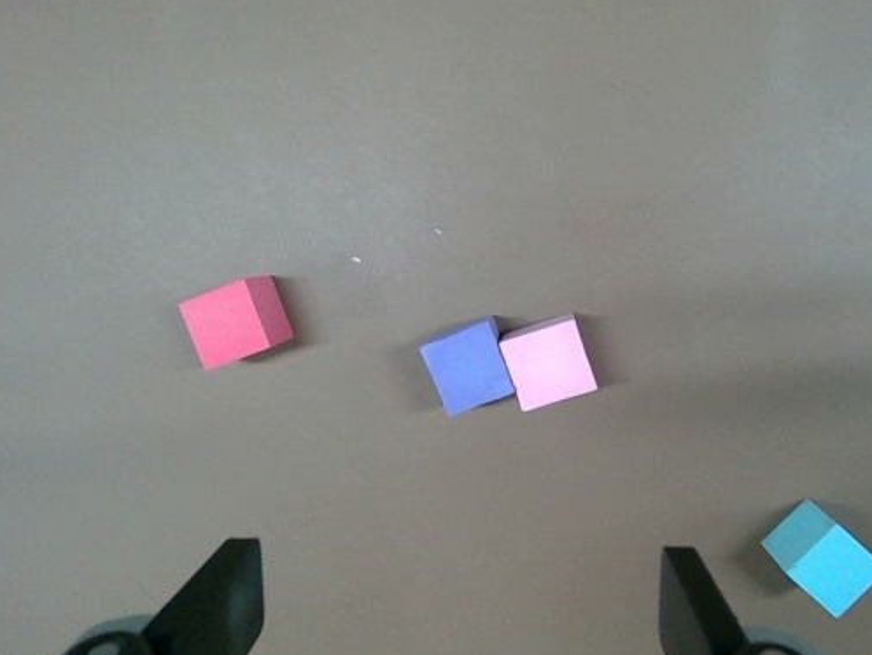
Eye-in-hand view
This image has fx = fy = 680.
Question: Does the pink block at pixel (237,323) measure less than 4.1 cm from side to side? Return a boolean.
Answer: false

